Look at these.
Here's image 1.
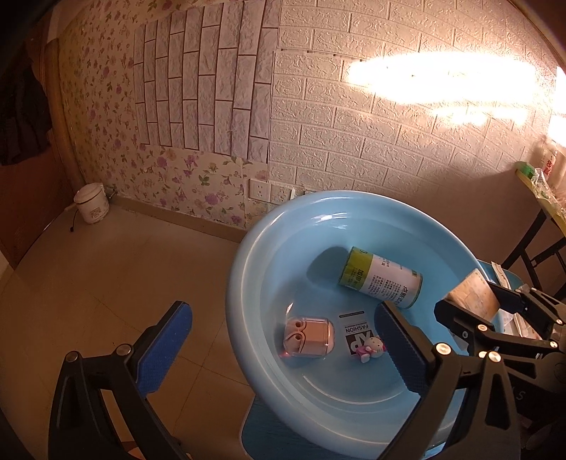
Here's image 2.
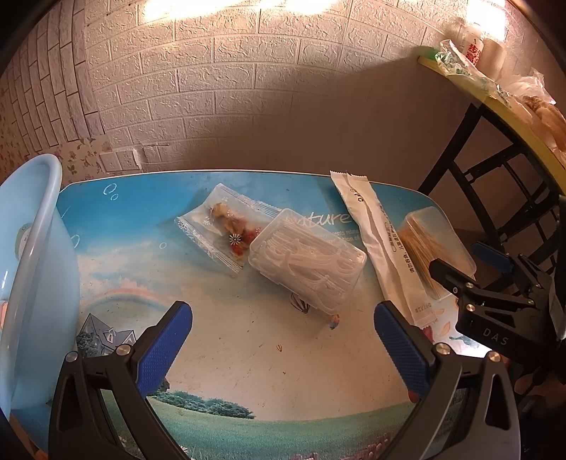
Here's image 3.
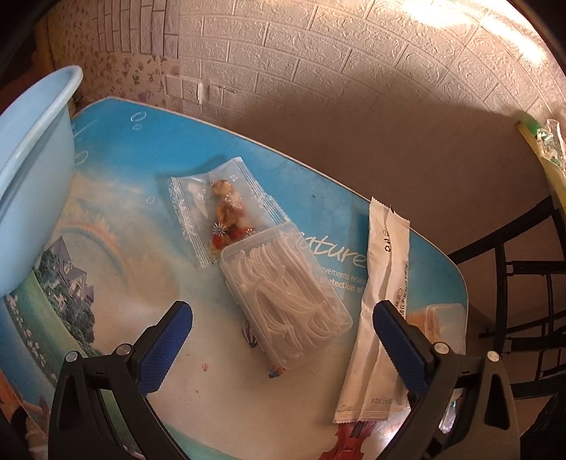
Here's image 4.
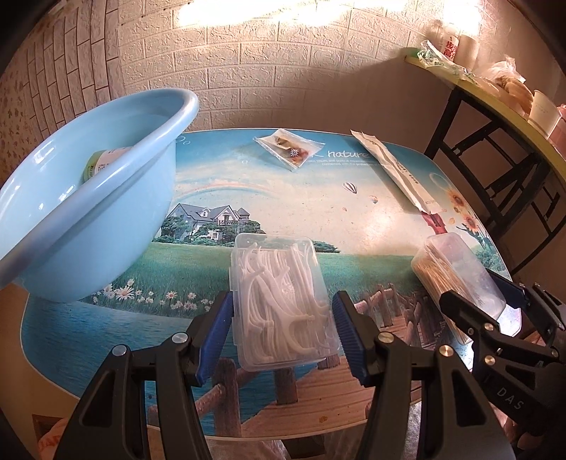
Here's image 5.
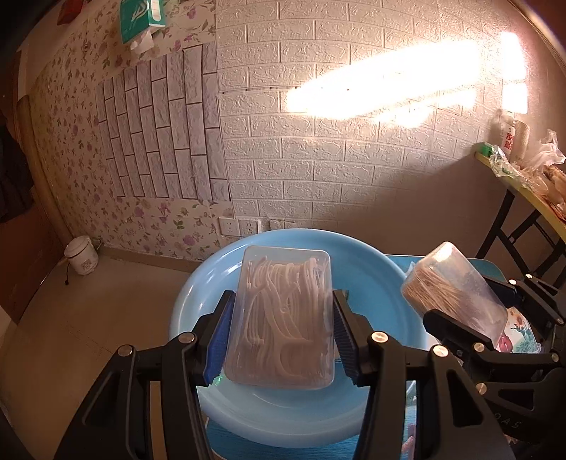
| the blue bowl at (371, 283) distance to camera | 256 millimetres |
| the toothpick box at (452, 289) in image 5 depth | 117 millimetres |
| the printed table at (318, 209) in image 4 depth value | 201 millimetres |
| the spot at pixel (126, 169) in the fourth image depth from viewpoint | 71 millimetres |
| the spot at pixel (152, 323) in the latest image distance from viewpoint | 866 millimetres |
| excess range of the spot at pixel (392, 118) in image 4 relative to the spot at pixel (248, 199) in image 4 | 406 millimetres |
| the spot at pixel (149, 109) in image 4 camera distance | 174 millimetres |
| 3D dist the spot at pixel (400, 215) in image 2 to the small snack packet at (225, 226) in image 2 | 196 millimetres |
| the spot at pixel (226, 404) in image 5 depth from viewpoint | 133 millimetres |
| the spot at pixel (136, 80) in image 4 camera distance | 432 millimetres |
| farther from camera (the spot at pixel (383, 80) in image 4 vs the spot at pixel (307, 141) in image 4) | the spot at pixel (383, 80) in image 4 |
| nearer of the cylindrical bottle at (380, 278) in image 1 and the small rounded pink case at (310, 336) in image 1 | the small rounded pink case |
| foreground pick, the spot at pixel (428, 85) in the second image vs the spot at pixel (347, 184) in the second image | the spot at pixel (347, 184) in the second image |
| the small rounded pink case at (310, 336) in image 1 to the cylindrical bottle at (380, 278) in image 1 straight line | 99 millimetres |
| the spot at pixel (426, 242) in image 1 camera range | 222 millimetres |
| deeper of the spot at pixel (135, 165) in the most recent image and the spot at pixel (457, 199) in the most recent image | the spot at pixel (135, 165) in the most recent image |
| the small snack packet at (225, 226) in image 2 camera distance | 176 millimetres |
